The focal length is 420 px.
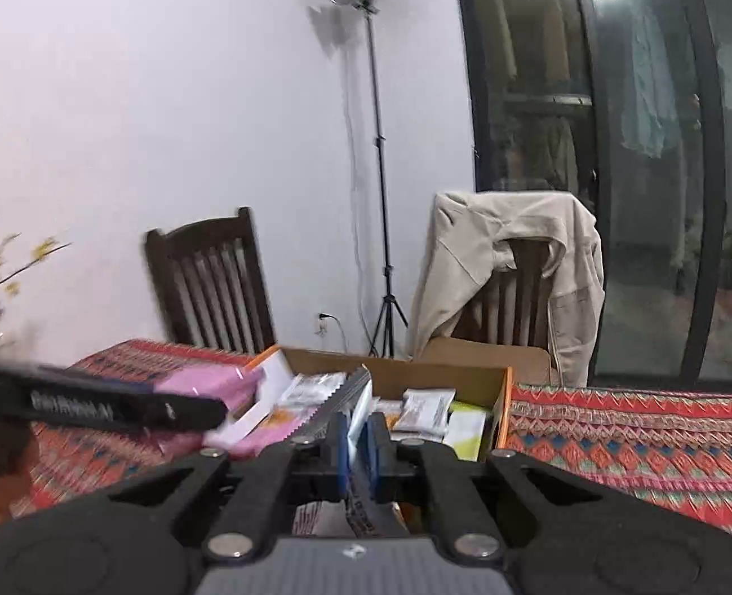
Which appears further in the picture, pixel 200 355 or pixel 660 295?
pixel 660 295

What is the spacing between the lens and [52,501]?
348 mm

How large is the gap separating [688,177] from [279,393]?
1.96 meters

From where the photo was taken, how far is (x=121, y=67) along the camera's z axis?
757mm

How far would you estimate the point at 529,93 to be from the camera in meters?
1.66

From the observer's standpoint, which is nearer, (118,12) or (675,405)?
(675,405)

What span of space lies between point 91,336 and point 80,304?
0.07m

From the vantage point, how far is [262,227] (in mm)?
1306

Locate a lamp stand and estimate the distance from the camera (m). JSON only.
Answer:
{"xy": [380, 187], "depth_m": 1.756}

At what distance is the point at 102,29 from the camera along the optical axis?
0.68 metres

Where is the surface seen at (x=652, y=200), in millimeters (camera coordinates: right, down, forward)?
(1311, -464, 1553)

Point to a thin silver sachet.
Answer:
(340,404)

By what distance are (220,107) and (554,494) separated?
1.27 meters

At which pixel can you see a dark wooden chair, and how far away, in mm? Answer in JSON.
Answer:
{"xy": [211, 289], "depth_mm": 1079}

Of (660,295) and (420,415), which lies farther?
(660,295)

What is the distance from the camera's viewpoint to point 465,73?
1.61 meters

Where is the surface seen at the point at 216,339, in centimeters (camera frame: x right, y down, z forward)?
(-40.7, 11.0, 108.5)

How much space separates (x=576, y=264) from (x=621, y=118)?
1.03 m

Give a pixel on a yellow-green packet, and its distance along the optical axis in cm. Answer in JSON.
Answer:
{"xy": [467, 423], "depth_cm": 45.6}

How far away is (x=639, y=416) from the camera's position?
451 mm

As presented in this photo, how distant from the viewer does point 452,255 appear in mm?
1187
